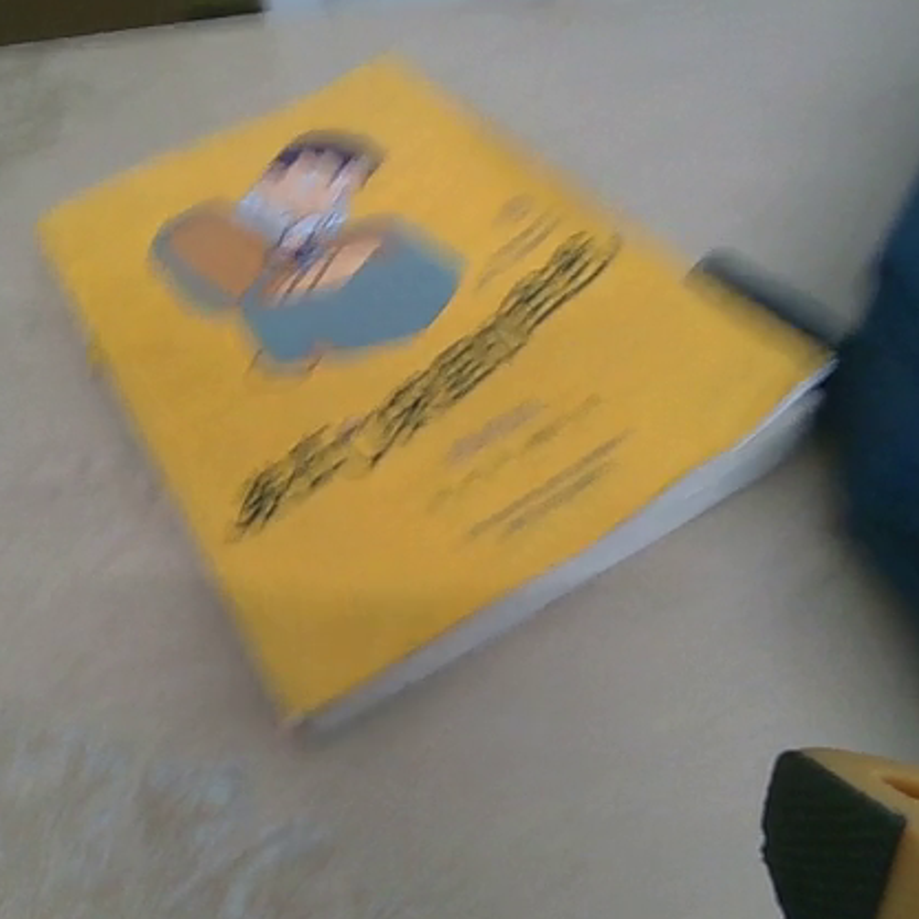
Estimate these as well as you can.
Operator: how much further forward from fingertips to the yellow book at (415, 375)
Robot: 145 millimetres
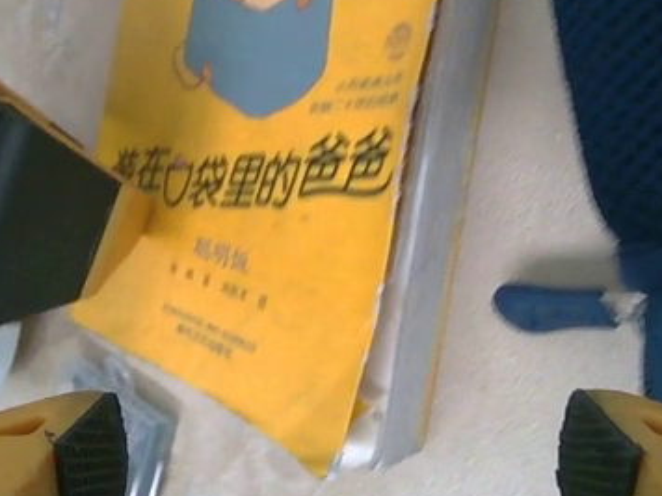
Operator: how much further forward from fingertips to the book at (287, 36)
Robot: 133 millimetres
